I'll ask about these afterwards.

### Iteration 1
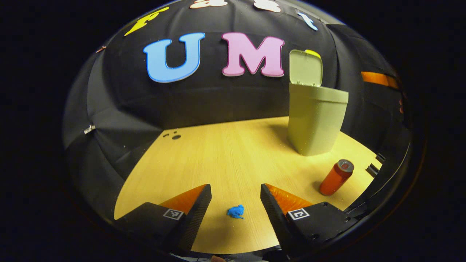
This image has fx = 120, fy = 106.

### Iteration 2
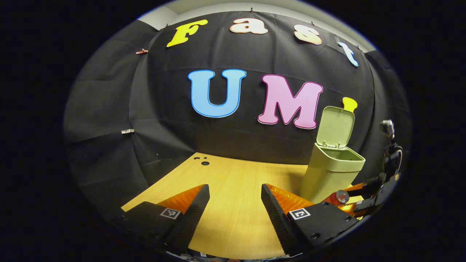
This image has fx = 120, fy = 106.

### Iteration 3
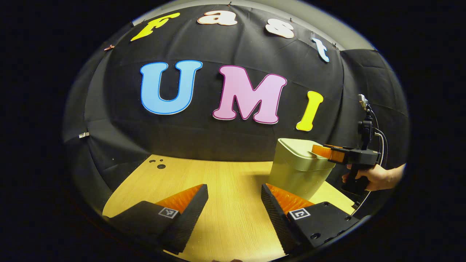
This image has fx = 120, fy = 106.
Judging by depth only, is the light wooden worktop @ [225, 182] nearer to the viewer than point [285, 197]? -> no
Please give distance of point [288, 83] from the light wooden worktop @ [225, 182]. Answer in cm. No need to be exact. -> 66
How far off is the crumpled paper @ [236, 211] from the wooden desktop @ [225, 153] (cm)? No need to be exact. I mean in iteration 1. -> 27
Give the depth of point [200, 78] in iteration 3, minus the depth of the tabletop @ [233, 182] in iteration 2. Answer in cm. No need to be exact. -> -8
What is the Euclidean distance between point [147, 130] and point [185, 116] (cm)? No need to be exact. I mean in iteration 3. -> 26
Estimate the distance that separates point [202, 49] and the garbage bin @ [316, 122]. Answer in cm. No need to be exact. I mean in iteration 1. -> 60
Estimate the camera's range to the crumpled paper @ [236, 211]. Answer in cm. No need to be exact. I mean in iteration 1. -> 22
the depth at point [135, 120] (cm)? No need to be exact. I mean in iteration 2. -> 57
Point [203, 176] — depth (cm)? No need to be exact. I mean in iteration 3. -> 56
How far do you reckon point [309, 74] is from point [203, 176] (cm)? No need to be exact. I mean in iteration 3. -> 88
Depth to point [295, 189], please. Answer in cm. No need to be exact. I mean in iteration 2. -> 47
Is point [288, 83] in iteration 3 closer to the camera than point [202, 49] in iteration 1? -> no
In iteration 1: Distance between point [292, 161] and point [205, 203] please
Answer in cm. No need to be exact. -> 36
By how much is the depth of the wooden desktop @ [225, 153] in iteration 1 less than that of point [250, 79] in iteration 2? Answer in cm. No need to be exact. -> 8
